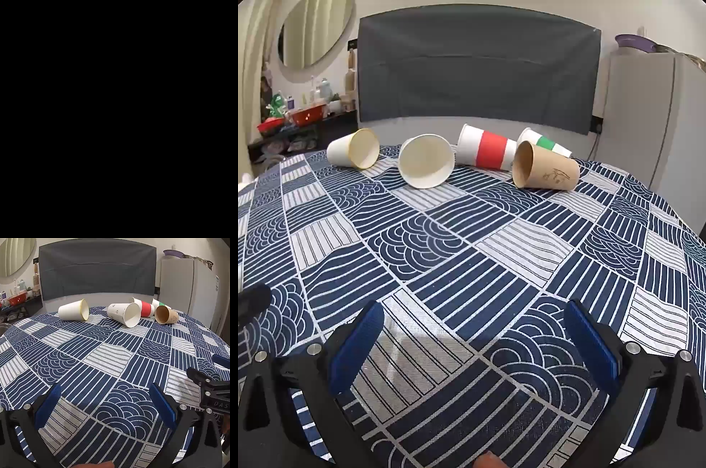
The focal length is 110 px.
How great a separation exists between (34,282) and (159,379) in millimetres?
1178

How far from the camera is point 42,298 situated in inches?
30.97

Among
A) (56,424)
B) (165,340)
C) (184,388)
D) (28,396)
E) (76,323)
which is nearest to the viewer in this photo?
(56,424)

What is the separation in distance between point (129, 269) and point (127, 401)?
1121 mm

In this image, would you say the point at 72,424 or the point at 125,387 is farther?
the point at 125,387

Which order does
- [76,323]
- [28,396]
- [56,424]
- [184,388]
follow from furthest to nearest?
[76,323], [184,388], [28,396], [56,424]

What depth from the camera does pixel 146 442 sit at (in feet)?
0.292

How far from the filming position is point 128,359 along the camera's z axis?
7.97 inches

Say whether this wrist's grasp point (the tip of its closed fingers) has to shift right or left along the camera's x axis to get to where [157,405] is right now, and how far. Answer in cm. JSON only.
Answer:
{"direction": "right", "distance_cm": 5.5}

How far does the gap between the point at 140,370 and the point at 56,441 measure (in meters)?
0.164

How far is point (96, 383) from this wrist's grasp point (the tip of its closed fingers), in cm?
3.0

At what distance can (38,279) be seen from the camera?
64.7cm

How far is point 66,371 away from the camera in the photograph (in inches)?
6.51

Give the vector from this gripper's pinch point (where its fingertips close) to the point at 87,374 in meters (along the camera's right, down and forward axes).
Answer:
(-0.030, -0.001, 0.037)

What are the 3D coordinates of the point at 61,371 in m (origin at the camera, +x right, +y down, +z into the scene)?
(-0.089, 0.032, 0.165)

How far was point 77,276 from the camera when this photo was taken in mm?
760

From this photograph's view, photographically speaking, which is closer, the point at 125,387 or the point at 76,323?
the point at 125,387

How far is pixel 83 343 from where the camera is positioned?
0.760 feet

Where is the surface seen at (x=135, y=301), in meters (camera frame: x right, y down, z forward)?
(0.075, -0.182, 0.352)

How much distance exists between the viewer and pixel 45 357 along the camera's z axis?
0.611ft

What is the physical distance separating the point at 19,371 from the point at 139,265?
47.96 inches

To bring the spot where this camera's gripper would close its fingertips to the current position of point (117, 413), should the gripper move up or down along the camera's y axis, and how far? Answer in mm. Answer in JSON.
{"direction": "down", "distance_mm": 39}

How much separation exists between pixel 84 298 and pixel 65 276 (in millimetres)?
292

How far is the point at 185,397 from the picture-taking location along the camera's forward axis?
13.7 centimetres

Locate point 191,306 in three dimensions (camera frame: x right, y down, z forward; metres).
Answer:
(0.644, -0.376, 0.673)

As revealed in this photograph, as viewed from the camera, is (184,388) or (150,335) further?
(150,335)

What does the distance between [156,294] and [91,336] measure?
1144 mm
